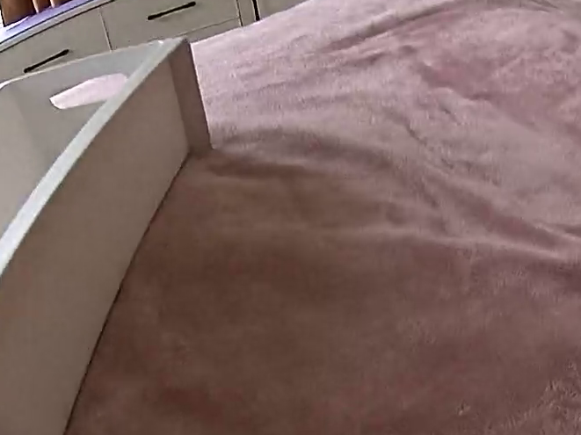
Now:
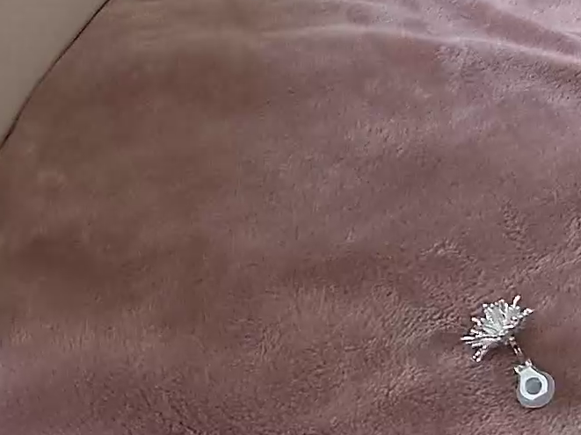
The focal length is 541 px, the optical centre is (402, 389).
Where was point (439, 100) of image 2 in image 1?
[456, 298]
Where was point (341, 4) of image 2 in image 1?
[380, 203]
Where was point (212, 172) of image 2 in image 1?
[304, 352]
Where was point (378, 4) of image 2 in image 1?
[408, 202]
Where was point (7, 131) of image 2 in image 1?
[120, 289]
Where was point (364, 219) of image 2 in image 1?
[411, 390]
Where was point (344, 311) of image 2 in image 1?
out of view
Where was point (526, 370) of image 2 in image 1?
out of view
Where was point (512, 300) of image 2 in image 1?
out of view
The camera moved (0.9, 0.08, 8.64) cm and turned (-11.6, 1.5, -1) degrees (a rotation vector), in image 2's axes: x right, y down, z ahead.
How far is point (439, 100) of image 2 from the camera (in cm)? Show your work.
Match in image 1: (456, 298)
Lens distortion: too large to triangulate
Depth ≈ 16.7 cm
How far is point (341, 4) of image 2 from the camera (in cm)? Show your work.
Match in image 1: (380, 203)
Lens distortion: too large to triangulate
Depth ≈ 20.1 cm
